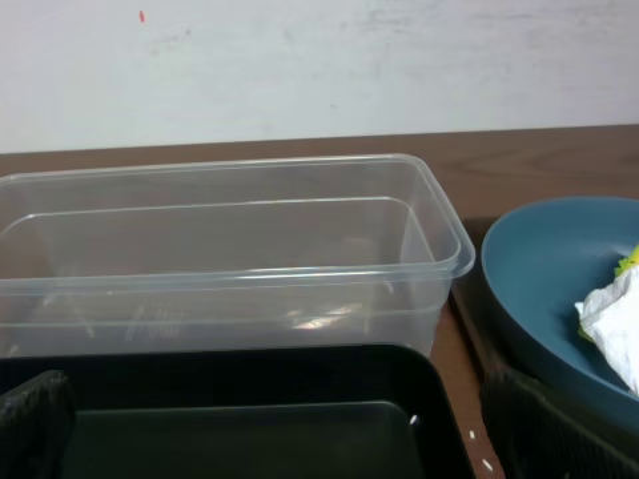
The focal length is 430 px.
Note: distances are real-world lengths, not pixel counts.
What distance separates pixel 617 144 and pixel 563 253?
0.958 ft

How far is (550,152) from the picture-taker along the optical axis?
54.5cm

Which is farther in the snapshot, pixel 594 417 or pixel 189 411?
pixel 189 411

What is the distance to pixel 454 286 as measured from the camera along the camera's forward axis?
0.343 meters

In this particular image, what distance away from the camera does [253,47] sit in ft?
1.732

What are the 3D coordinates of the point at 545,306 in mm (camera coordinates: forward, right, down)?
(324, 161, 48)

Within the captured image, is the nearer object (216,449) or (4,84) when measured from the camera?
(216,449)

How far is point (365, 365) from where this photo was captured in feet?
0.821

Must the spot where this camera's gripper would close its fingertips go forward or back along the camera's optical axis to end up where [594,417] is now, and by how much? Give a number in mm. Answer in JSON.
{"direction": "back", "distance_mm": 21}

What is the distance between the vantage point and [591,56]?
556mm

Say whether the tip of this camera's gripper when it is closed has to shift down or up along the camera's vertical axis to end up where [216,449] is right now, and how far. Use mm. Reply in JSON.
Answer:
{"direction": "down", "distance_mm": 84}

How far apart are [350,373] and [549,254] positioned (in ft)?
0.665

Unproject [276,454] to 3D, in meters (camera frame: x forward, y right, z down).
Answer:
(0.236, -0.024, 0.119)

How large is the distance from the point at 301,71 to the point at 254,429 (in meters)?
0.441

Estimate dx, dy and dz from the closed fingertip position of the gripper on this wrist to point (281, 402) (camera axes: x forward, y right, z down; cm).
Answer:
(16.6, -1.4, 6.5)

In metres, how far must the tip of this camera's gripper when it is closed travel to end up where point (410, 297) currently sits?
0.147

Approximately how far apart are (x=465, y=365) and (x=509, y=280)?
0.079 m

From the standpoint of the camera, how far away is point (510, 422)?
90 mm

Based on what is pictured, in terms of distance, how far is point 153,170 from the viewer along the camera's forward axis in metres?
0.314

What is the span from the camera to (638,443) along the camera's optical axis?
6.6 cm

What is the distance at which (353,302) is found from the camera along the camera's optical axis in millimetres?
228

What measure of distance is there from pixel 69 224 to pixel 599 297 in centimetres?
38.2

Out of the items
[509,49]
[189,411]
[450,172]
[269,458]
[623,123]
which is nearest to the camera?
[269,458]

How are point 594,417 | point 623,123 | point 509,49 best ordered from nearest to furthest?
point 594,417
point 509,49
point 623,123

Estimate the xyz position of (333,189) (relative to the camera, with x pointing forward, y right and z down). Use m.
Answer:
(0.328, 0.010, -0.037)

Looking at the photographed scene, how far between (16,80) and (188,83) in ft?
0.753

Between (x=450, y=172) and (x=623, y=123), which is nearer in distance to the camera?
(x=450, y=172)
